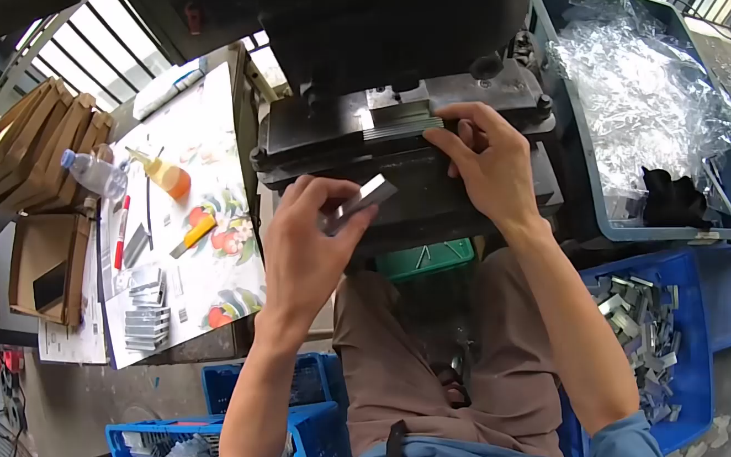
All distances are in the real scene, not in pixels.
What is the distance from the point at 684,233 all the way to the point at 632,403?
298 millimetres

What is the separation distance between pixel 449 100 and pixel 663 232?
0.36 meters

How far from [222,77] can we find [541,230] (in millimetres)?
580

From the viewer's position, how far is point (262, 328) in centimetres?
27.7

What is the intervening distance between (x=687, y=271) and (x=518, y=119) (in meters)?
0.81

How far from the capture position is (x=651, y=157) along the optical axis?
39.1cm

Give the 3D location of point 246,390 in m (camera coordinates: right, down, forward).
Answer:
(-0.116, 0.147, 0.277)

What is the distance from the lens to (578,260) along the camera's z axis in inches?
33.23

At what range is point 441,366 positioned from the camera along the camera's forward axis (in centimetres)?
91.2

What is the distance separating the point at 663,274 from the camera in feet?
2.29

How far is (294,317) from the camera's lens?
0.27 metres

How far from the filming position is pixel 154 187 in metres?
0.52

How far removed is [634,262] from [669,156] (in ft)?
1.53

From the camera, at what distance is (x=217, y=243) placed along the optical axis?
0.46m

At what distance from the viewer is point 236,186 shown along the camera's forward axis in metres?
0.48

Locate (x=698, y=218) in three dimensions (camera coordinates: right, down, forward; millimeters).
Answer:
(537, -31, 352)

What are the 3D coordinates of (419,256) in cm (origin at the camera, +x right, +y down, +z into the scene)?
(17.0, 8.8, 106.1)
